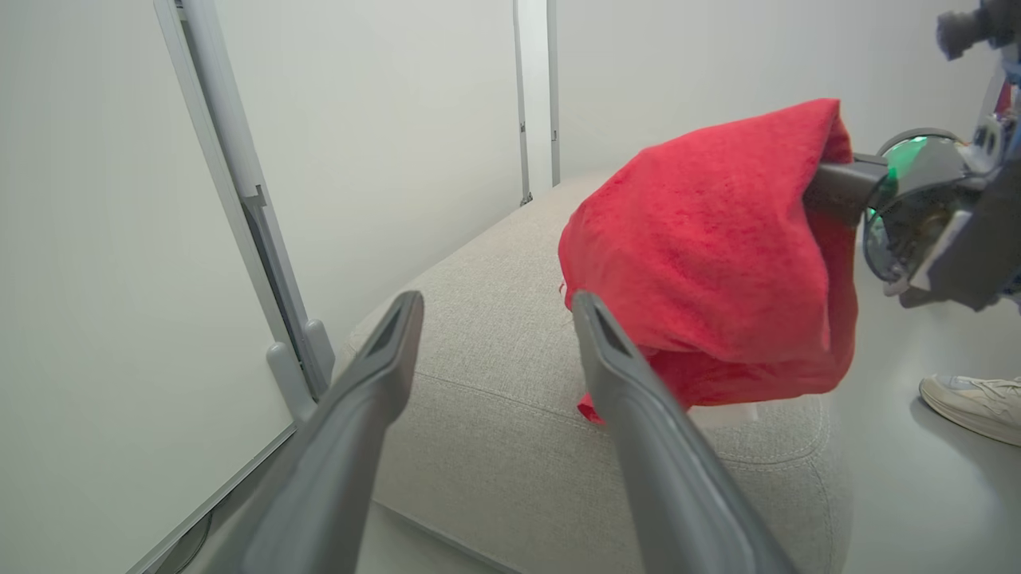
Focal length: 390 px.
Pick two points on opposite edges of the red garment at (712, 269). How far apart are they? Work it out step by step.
True span ~ 13.4 cm
Edge pixels: (697, 131), (727, 402)
Span in pixels = sqrt((727 - 697)**2 + (402 - 131)**2) = 273 px
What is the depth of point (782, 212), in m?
0.140
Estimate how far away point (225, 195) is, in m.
0.567
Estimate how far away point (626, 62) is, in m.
1.192
